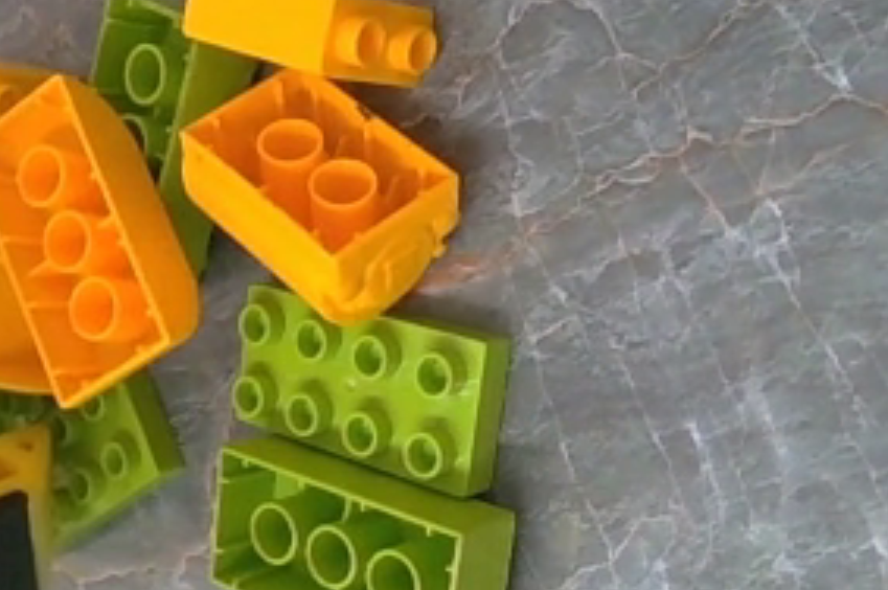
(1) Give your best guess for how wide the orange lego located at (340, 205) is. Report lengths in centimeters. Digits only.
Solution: 3.6
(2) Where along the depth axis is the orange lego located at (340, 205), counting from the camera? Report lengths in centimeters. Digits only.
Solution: 24.0
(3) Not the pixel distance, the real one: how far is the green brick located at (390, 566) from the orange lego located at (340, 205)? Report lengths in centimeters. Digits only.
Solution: 7.2
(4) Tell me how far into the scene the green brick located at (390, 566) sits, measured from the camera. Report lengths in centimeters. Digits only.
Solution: 24.3
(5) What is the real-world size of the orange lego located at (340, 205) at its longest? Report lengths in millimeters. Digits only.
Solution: 52
